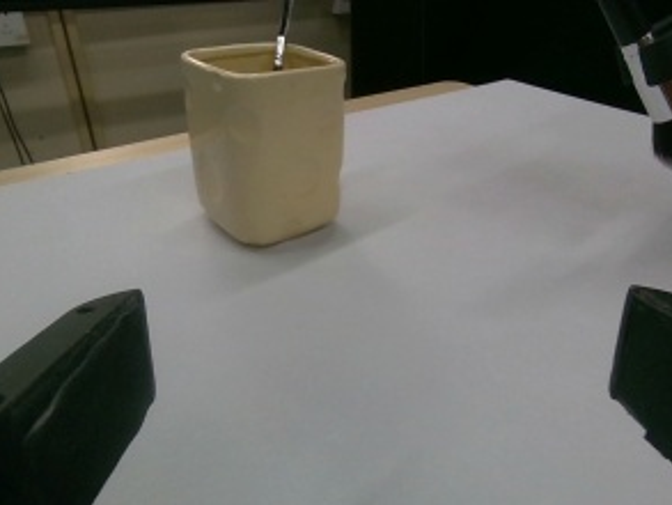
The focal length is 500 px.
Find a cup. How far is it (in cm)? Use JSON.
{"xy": [267, 115], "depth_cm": 27.2}
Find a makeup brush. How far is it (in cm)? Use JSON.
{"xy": [280, 40], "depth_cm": 33.0}
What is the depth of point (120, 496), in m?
0.182
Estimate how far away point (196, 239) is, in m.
0.332
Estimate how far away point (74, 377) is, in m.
0.068
